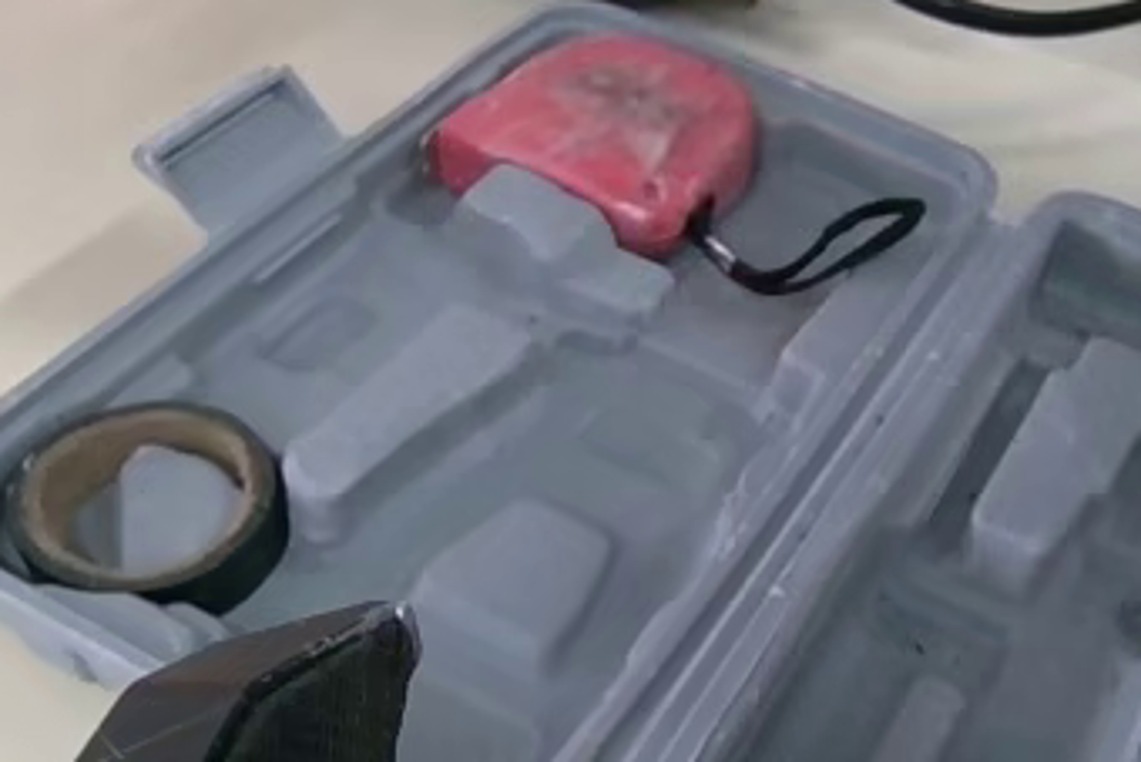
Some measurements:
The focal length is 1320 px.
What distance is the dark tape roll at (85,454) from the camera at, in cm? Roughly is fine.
about 22cm

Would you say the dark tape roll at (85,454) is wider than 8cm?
nope

